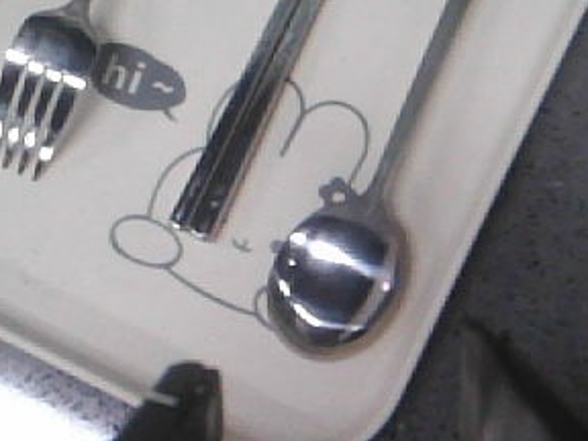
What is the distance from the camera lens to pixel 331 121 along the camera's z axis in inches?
12.03

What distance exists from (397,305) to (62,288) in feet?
0.32

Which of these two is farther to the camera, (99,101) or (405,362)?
(99,101)

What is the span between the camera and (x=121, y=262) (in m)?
0.30

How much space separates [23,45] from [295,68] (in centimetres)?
8.0

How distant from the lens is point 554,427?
3.65 inches

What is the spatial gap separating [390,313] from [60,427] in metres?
0.10

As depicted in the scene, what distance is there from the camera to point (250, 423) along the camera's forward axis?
292 millimetres

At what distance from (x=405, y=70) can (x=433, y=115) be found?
0.02 m

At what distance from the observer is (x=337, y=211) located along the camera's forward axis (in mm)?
295

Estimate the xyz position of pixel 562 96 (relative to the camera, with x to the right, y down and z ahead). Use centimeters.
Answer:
(8.3, -3.8, 30.8)

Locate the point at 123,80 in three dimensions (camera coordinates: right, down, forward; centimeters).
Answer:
(-5.2, -4.3, 30.7)

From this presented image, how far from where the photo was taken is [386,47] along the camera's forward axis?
1.013 feet

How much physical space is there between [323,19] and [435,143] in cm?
5.2

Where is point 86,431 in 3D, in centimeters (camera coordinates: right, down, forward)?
(-5.9, 6.0, 29.4)

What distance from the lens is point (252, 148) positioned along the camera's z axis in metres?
0.30

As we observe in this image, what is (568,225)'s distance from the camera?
11.91 inches

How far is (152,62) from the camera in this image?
0.31 meters

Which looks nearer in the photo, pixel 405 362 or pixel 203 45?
pixel 405 362

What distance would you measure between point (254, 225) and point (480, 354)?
0.19m
